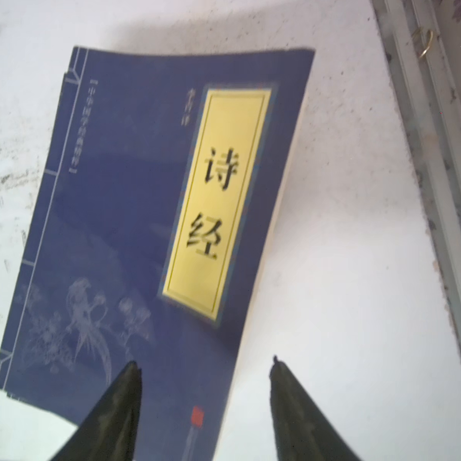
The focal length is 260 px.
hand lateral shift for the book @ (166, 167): Left 16 mm
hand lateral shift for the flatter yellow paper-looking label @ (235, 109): Right 15 mm
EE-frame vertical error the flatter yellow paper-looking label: Up 81 mm
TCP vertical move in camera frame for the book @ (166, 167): Up
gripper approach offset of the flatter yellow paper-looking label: 58 mm
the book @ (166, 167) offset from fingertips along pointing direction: 60 mm
